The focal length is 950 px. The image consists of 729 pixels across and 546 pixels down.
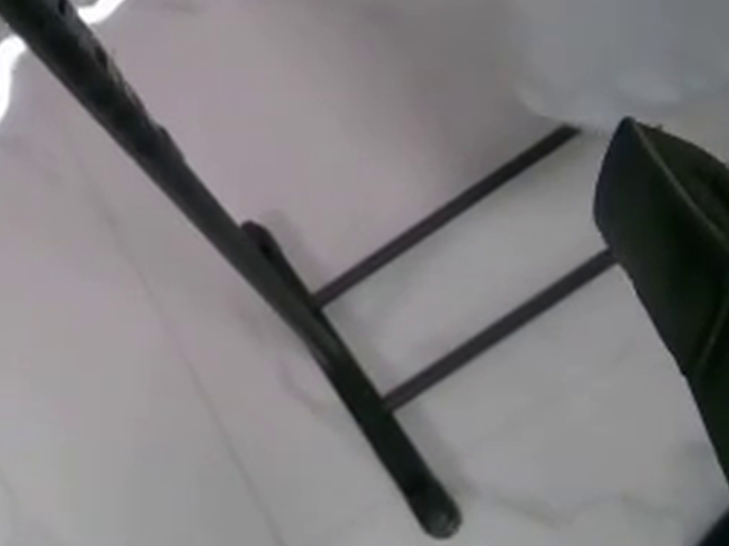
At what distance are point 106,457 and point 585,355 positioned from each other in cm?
53.7

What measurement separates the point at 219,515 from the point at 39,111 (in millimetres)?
622

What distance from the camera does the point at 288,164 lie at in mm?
1184

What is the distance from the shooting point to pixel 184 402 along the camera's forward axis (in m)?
1.099

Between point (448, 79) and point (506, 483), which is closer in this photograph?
point (506, 483)

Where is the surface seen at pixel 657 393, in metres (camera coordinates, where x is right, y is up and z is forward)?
(0.279, -0.115, 1.024)

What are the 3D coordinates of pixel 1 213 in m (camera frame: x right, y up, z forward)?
(-0.495, 0.078, 1.231)

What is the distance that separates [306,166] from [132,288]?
0.265 m

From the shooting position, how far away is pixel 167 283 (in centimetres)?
115.4

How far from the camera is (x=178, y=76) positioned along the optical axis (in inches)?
49.61

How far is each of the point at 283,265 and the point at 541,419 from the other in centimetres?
32.0

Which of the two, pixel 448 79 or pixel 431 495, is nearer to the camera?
pixel 431 495

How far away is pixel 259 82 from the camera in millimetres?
1236

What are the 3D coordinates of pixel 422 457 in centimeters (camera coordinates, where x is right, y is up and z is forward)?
(5.4, -18.9, 103.5)

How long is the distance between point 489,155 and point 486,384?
269mm

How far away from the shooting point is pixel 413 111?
3.871 feet

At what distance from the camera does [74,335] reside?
1.147 metres

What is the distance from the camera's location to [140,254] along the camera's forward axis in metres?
1.176

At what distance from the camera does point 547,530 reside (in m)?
0.996

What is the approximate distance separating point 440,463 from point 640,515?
0.188m
